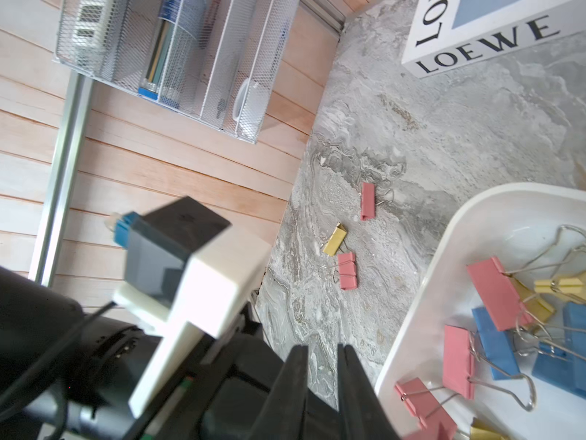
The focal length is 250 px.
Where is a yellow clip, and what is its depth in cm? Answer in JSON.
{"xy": [339, 233], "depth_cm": 41.0}
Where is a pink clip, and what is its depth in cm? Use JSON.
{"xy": [493, 285], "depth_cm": 20.2}
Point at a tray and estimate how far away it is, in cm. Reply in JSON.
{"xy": [505, 223], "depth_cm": 21.7}
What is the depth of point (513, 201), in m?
0.192
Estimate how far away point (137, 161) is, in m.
0.509
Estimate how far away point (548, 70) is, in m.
0.230
